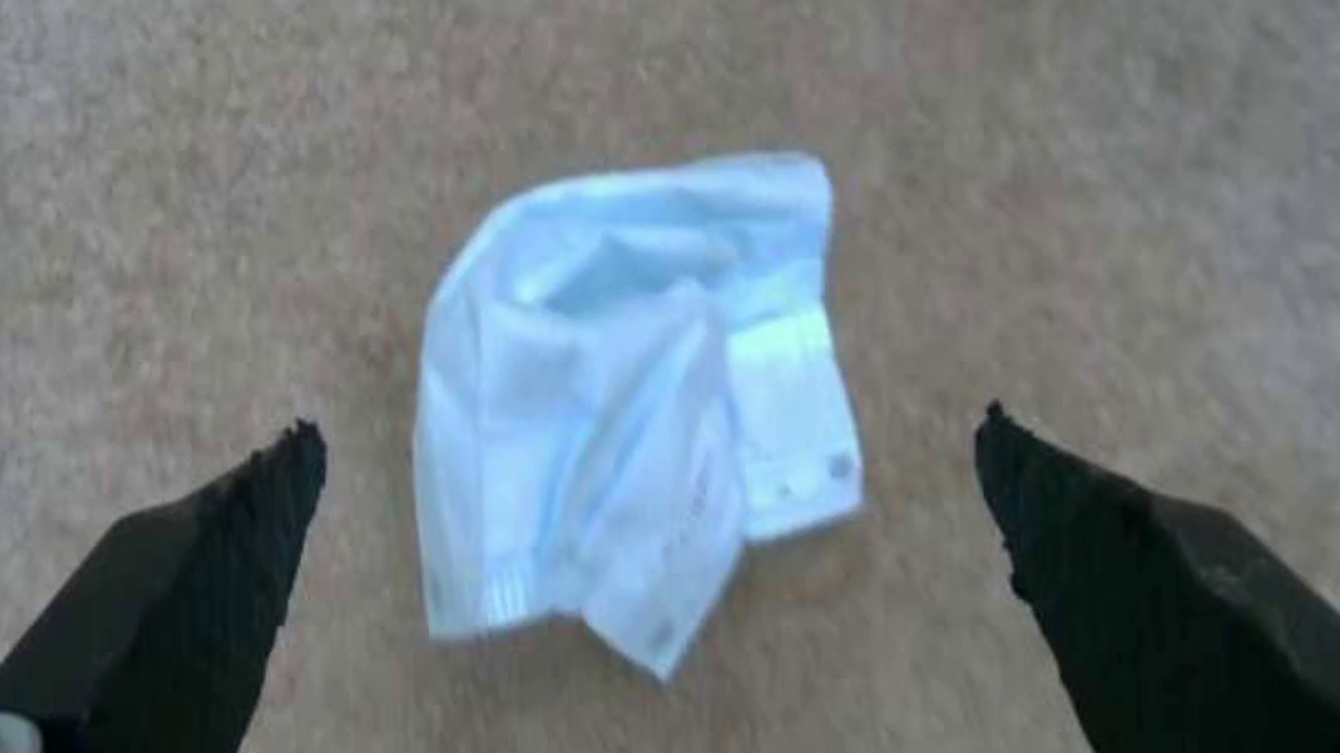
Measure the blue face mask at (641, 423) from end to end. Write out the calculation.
Actual size: about 11.5 cm
Edge pixels: (414, 449), (847, 401)
Size in pixels = sqrt((847 - 414)^2 + (449 - 401)^2) = 436 px
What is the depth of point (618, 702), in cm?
21.4
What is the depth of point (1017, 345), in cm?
23.1
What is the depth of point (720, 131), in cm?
23.0
